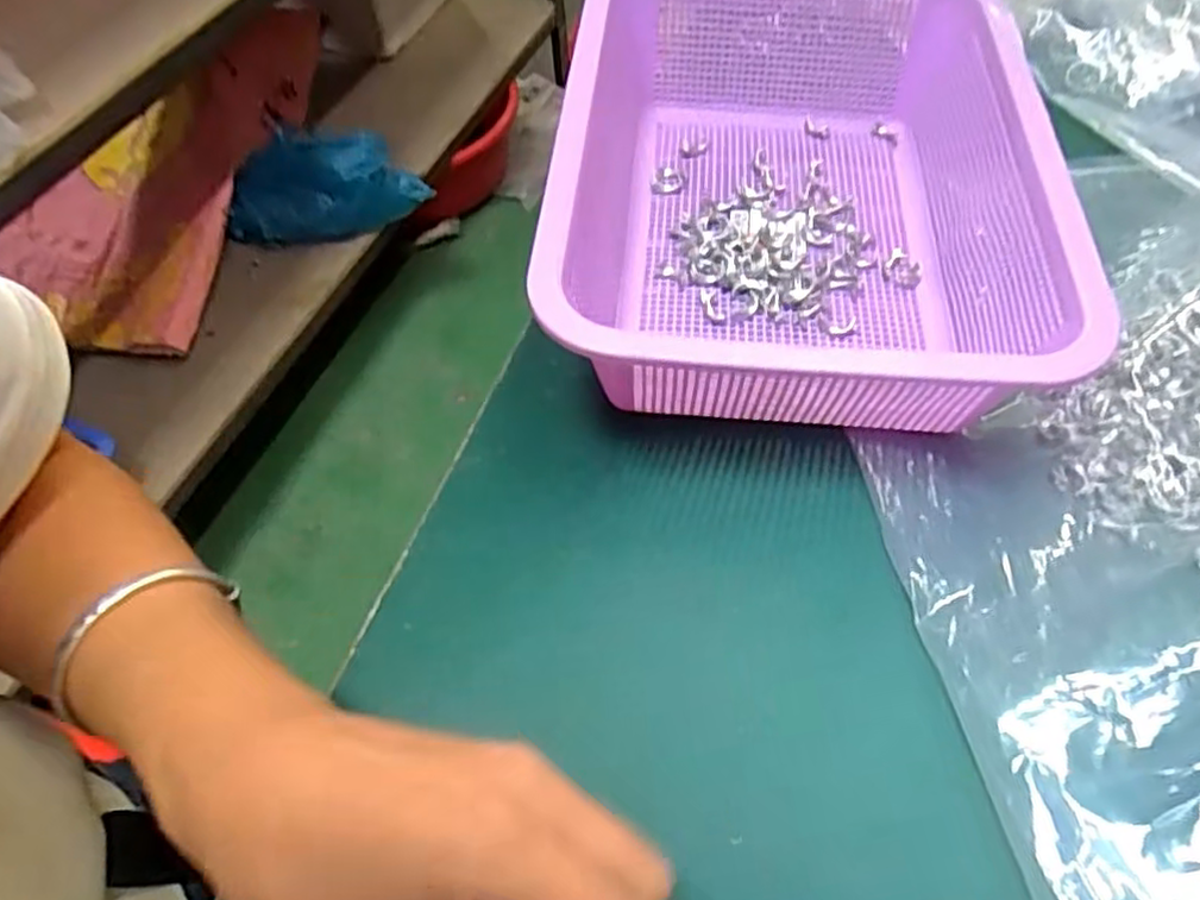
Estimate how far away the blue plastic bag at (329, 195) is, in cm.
114.4
